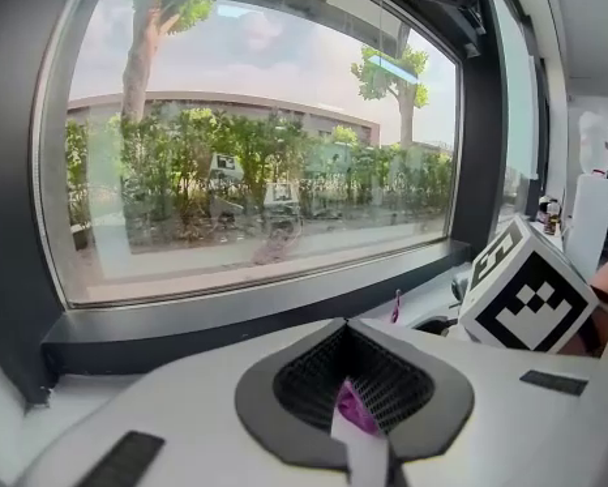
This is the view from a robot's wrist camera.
How far apart are pixel [433, 105] and the small purple scrap near [355, 408] in real space, point to point? Reply in plain English. -> Going straight from pixel [433, 105] to the small purple scrap near [355, 408] covers 61.8 centimetres.
Give the depth of the small purple scrap near [355, 408] relative to the camera. Reply in plain English. -> Looking through the camera, the small purple scrap near [355, 408] is about 17.1 centimetres away.
Quick one: pixel [356, 46] or pixel [491, 197], which is farther out from the camera? Reply in plain English. -> Checking pixel [491, 197] against pixel [356, 46], the farther from the camera turns out to be pixel [491, 197].
depth from camera for pixel [308, 347]
Reply in plain English. -> The depth at pixel [308, 347] is 8.2 centimetres.
What's the depth to pixel [448, 167]? Reply in plain English. -> Judging by eye, pixel [448, 167] is 43.7 centimetres from the camera.
Which of pixel [433, 105] and pixel [226, 77] is the camera farther from? Reply in plain English. -> Out of pixel [433, 105] and pixel [226, 77], the one further from the camera is pixel [433, 105].
Give me the range from the camera to pixel [175, 261]. Reply in plain English. -> Pixel [175, 261] lies at roughly 27.0 centimetres from the camera.
